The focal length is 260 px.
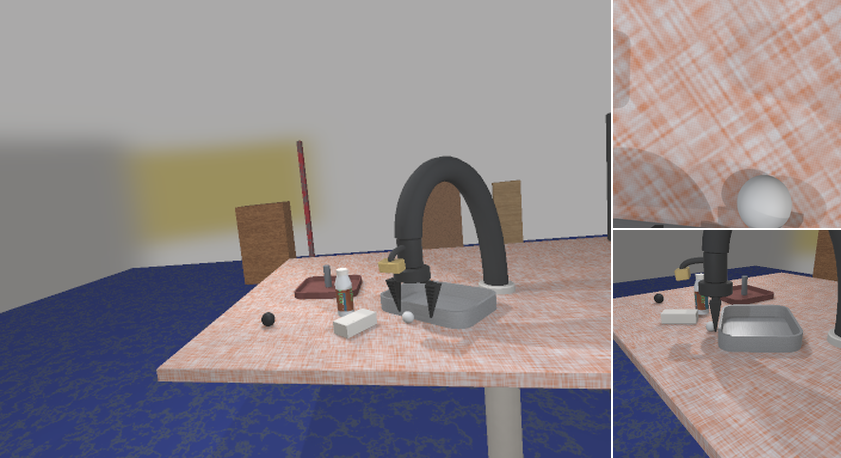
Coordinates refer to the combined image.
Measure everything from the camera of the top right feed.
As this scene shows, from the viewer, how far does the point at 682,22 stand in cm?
13.6

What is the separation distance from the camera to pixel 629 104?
14.3 cm

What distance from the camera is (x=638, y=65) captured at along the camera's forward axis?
0.460 feet

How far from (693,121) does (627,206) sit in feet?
0.20

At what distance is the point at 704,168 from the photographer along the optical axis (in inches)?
5.66

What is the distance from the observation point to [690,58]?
5.41 inches

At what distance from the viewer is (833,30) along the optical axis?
129 mm

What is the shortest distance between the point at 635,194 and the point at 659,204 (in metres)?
0.01

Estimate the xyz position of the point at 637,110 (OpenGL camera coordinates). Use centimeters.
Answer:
(-4.8, 0.2, -14.3)

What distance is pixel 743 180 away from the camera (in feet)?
0.47

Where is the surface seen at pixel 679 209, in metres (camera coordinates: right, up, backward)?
(-0.026, -0.054, -0.148)

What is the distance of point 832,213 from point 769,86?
0.08m

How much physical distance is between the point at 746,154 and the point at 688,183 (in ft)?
0.12

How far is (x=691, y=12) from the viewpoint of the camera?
13.5 cm
